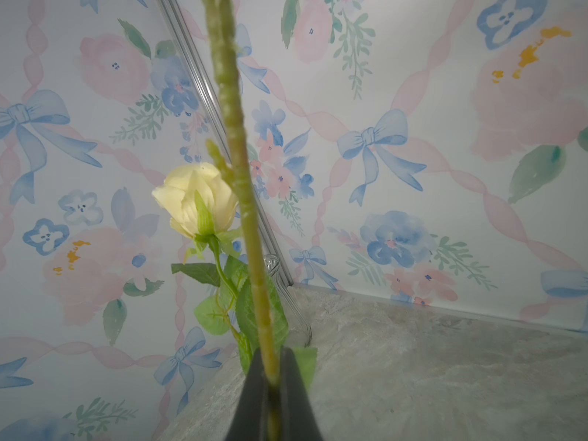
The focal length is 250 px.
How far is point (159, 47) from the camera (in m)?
0.64
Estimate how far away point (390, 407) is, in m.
0.41
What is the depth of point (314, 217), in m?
0.68
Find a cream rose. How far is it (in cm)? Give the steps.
Location: (190, 179)
Edge pixels: (171, 216), (227, 184)
Apparent size = √((227 - 171)² + (216 - 184)²) = 64 px
True size ≈ 5.1 cm
Depth = focal length × true size / apparent size = 250 × 5.1 / 64 = 19.9 cm
